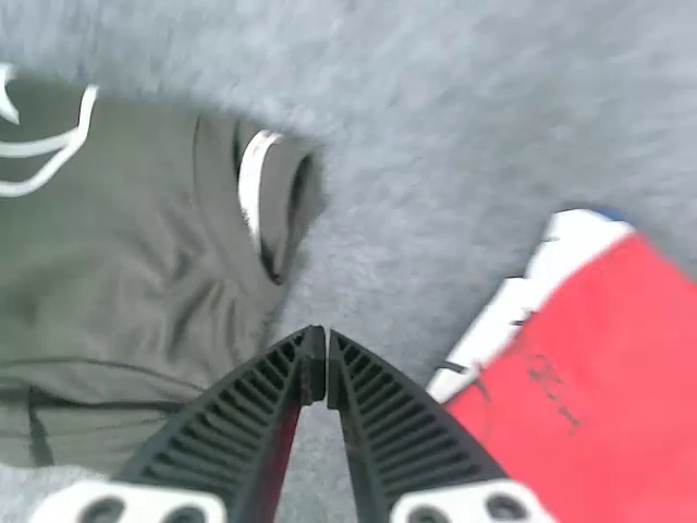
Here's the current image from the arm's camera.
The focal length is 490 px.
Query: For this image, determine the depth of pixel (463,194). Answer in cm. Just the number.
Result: 27.7
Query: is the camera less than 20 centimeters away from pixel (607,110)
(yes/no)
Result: no
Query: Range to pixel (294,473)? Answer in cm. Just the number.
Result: 28.0
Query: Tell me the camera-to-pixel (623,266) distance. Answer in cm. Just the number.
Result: 25.3
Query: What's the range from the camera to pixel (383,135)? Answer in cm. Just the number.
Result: 27.0
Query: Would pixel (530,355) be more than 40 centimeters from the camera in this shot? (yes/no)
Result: no
